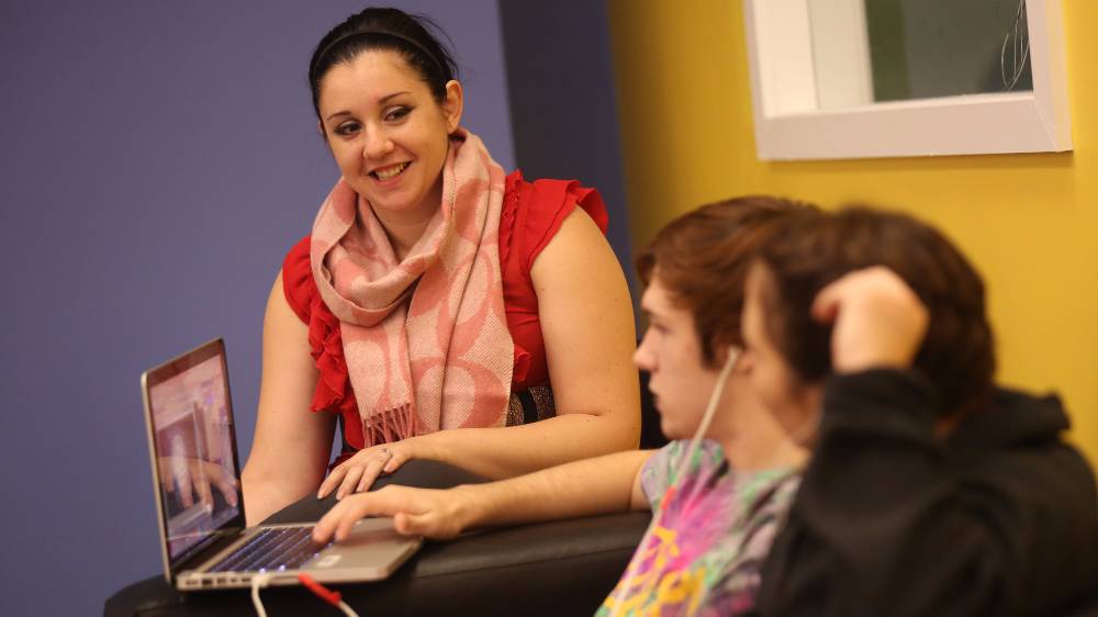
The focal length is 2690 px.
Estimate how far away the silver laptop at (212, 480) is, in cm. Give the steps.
Edges: (157, 366), (372, 582)
Physical span ≈ 33.4 cm
Span in the image = sqrt((372 - 157)^2 + (582 - 366)^2) = 305 px
Depth = focal length * physical span / span in the image = 2690 * 33.4 / 305 = 294.6 cm
